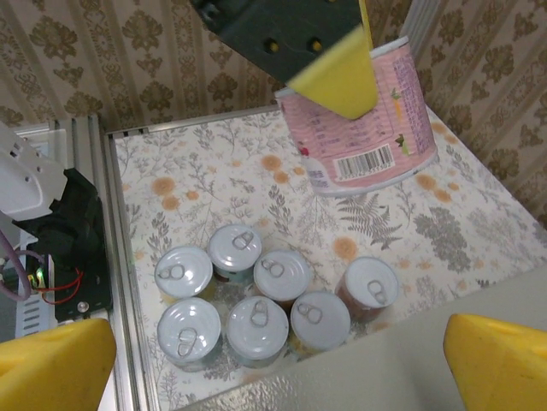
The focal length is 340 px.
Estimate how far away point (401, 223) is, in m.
0.589
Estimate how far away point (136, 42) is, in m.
0.597
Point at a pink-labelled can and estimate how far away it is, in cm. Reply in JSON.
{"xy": [367, 287], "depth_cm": 44.6}
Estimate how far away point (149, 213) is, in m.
0.553
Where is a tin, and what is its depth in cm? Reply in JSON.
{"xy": [257, 331], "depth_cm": 39.6}
